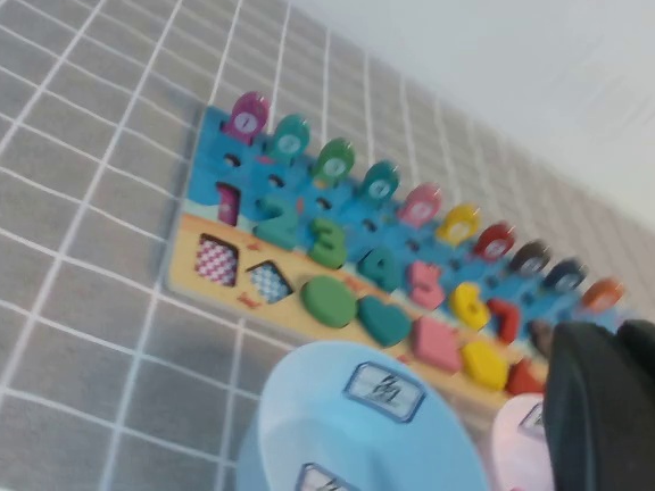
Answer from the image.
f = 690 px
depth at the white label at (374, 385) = 346 millimeters.
